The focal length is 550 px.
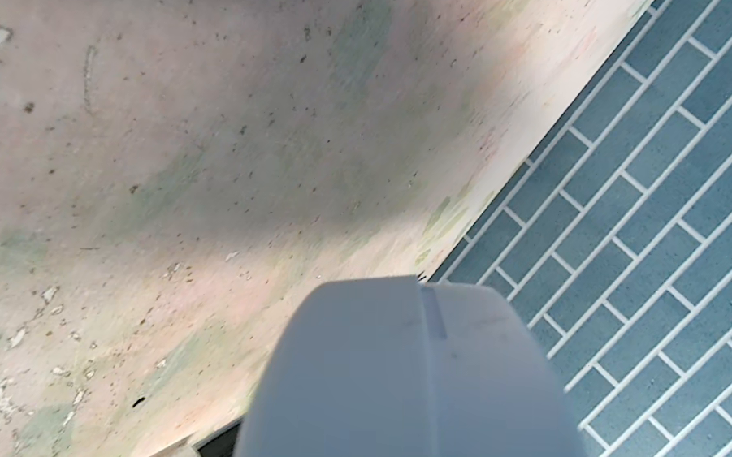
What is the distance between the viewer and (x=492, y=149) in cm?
47.0

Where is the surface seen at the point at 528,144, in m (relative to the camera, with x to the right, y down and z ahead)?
(0.182, -0.087, 0.588)

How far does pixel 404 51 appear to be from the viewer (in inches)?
8.73

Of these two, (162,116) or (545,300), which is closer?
(162,116)

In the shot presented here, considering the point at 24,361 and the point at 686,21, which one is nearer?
the point at 24,361

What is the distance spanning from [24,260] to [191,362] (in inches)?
5.83

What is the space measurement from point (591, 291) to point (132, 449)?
54.2 cm

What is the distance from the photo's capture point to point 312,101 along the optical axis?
19.6cm

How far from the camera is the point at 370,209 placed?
33.1 centimetres

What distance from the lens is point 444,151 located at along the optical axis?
365 millimetres

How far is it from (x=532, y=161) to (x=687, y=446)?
0.367 metres

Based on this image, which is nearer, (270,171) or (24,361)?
(24,361)

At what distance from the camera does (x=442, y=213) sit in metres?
0.498

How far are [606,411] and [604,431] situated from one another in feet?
0.076

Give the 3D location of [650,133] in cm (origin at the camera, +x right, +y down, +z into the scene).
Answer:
(34.3, -10.6, 62.4)

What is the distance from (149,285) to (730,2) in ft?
2.197

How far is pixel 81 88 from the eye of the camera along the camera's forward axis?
4.83 inches

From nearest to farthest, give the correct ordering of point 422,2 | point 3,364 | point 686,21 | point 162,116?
point 162,116
point 3,364
point 422,2
point 686,21

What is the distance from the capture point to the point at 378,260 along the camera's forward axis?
1.448 ft

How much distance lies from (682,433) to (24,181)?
71.4cm

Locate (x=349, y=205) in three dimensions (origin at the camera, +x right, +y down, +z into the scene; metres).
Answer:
(-0.008, -0.012, 0.300)

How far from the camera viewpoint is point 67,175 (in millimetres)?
138

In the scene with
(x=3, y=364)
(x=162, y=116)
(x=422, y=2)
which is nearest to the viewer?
(x=162, y=116)
